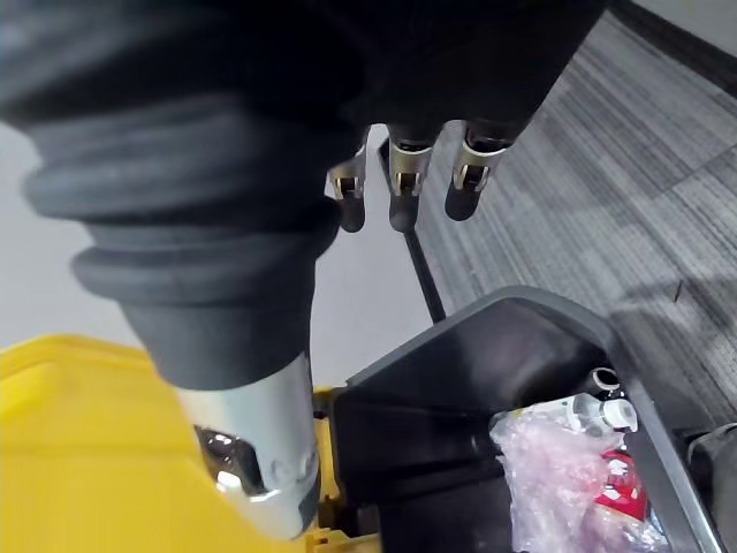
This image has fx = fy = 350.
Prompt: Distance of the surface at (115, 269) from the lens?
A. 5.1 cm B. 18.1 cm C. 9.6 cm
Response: A

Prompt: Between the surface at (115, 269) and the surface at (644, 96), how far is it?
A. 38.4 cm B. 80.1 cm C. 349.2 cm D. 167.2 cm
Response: B

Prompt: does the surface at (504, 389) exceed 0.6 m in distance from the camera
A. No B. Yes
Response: A

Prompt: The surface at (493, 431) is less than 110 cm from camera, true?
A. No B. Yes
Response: B

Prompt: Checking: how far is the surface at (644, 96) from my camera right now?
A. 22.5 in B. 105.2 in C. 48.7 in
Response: A

